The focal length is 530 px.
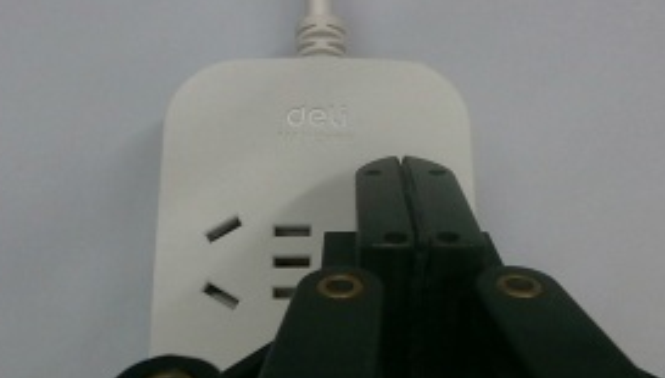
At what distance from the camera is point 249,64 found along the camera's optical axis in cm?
12.5

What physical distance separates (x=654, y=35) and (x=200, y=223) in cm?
14.4

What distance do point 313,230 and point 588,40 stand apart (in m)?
0.11

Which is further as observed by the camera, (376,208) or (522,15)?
(522,15)

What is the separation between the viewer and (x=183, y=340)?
0.11 meters

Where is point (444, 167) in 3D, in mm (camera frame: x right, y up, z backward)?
(23, 4, -107)

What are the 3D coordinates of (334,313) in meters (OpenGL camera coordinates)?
(0.000, -0.017, -0.069)

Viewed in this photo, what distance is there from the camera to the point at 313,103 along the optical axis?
4.80 inches

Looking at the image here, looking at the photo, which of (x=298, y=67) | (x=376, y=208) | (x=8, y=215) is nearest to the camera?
(x=376, y=208)

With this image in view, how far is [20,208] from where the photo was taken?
0.15 meters

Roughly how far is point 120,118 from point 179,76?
20 mm

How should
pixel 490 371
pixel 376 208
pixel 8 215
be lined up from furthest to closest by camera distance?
pixel 8 215
pixel 376 208
pixel 490 371

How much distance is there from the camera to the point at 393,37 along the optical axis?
16.1 cm

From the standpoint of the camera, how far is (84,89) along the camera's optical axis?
0.512 ft

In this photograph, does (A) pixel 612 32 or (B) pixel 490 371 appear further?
(A) pixel 612 32

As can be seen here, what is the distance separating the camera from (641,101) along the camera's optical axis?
152 millimetres

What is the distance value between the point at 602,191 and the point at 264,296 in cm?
9.9

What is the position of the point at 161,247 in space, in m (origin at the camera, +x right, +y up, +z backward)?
(-0.036, -0.012, -0.113)

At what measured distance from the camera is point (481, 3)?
16.3 centimetres

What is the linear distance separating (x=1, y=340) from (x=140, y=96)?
74 mm

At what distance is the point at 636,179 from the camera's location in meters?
0.15

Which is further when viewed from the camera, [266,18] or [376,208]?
[266,18]
